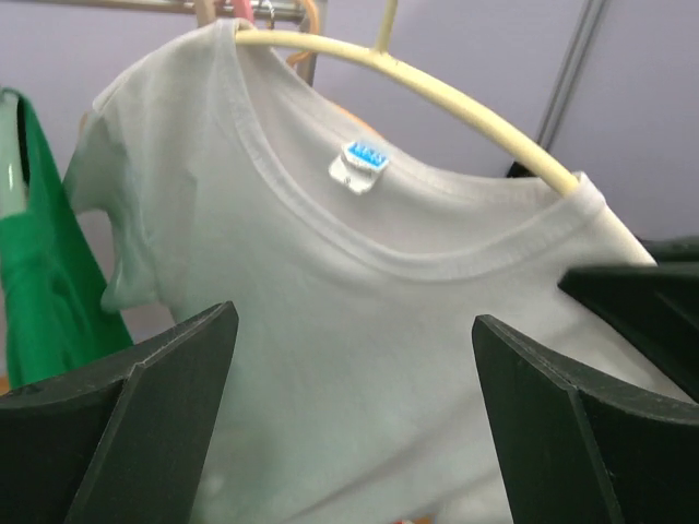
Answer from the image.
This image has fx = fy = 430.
nearest to gripper (the green t-shirt at pixel (59,328) | the white t-shirt at pixel (353,419)) = The white t-shirt
